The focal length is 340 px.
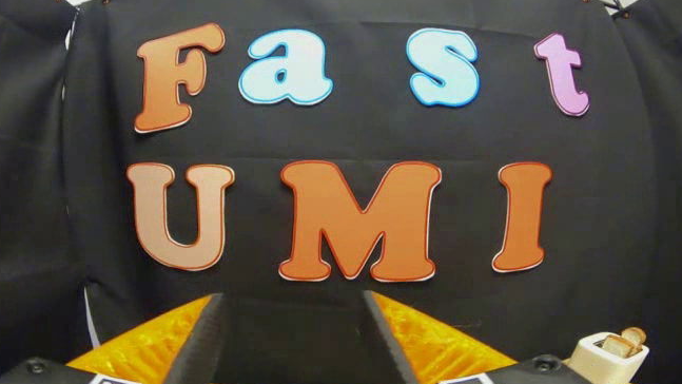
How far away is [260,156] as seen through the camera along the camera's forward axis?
76.5 cm

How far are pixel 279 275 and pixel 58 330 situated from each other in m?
0.748

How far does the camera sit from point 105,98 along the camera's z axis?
853 millimetres

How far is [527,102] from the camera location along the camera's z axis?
67.1 cm

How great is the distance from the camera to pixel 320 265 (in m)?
0.741

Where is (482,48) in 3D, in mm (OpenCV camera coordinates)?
(356, -376, 694)

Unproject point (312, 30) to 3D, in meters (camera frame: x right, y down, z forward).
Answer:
(-0.061, -0.465, 0.762)

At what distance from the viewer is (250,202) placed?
76.8cm

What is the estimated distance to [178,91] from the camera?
31.80 inches

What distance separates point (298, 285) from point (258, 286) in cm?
10.2

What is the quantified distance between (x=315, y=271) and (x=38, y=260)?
0.774 m

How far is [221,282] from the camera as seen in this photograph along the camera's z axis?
0.792 m

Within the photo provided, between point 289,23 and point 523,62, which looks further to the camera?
point 289,23

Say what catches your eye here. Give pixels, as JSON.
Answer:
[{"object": "white chopstick holder", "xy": [608, 361]}]

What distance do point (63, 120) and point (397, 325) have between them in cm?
118.8

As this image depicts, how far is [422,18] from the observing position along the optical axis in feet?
2.374

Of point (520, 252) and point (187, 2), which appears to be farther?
point (187, 2)
